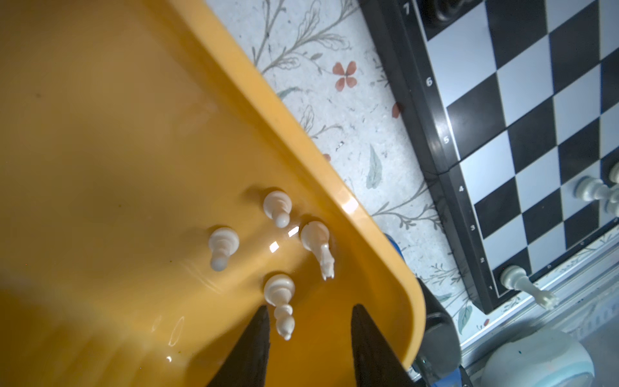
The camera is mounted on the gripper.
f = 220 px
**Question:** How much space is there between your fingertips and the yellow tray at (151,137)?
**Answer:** roughly 0.104 metres

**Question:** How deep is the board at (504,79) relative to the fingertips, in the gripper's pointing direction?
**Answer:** roughly 0.067 metres

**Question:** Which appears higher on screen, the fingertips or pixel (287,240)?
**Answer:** pixel (287,240)

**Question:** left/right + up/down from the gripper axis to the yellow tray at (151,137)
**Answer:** 0.072 metres to the left and 0.064 metres up

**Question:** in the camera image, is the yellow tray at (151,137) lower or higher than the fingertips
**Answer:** higher

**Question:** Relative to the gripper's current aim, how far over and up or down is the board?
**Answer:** 0.106 metres to the right and 0.087 metres up

